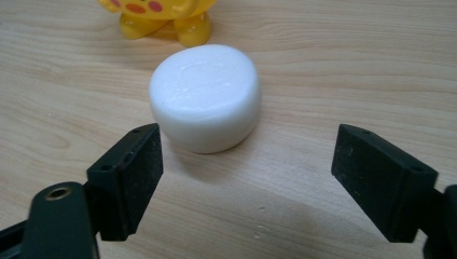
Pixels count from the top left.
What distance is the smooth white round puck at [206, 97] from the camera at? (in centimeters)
12.2 cm.
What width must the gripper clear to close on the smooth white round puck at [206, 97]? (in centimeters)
5.8 cm.
